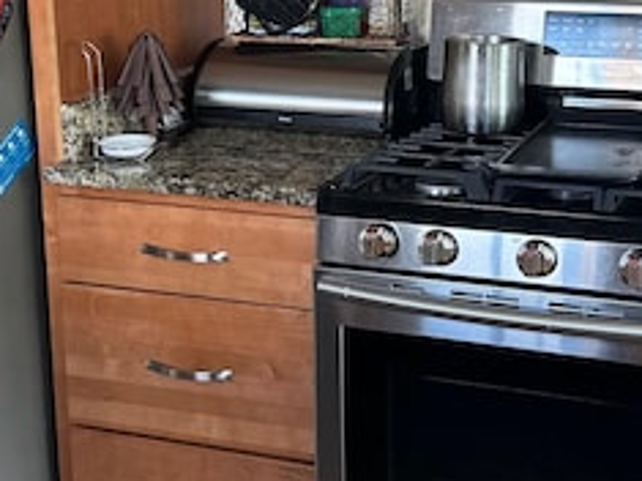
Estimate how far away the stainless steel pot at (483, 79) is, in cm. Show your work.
Edges: (490, 33), (490, 136)
Actual span ≈ 18.2 cm
Span in pixels = 136 - 33 = 103 px
Focal length ≈ 1240 px
Depth = focal length · actual span / span in pixels = 1240 · 18.2 / 103 = 219.1 cm
